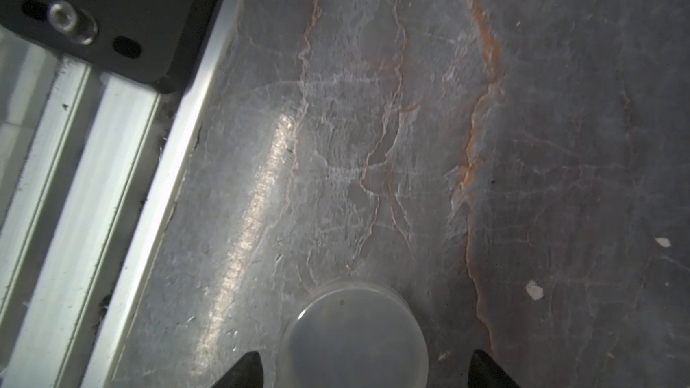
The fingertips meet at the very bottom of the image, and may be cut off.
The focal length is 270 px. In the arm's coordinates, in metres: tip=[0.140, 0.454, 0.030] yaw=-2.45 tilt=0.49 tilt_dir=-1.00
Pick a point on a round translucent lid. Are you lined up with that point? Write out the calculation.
Round translucent lid: pixel (352, 355)
Spot straight below the gripper: (365, 350)
Offset right in the picture ≈ -0.005 m
Offset up in the picture ≈ -0.002 m
Picture right, in the arm's axes = (cos(yaw), sin(yaw)) = (cos(-2.45), sin(-2.45)) = (-0.770, -0.638)
Picture up, in the arm's axes = (-sin(yaw), cos(yaw)) = (0.638, -0.770)
Move = offset right × picture right + offset up × picture up = -0.005 × (-0.770, -0.638) + (-0.002) × (0.638, -0.770) = (0.003, 0.005) m
Target = tip + move = (0.140, 0.454) + (0.003, 0.005) = (0.143, 0.459) m
Distance to move = √(0.003² + 0.005²) = 0.006 m
Lined up (within 0.02 m)? 0.006 < 0.02, so yes
